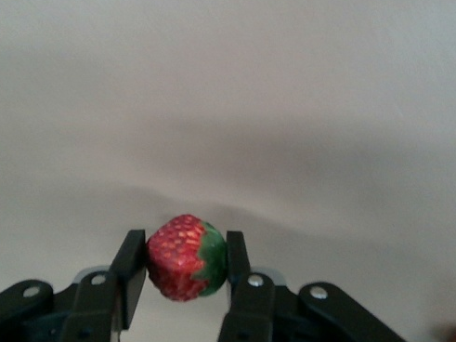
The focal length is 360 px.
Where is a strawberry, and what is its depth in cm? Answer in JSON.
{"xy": [187, 249], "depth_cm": 13.4}
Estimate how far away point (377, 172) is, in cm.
18.8
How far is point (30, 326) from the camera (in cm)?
10.1
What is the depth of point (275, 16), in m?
0.173
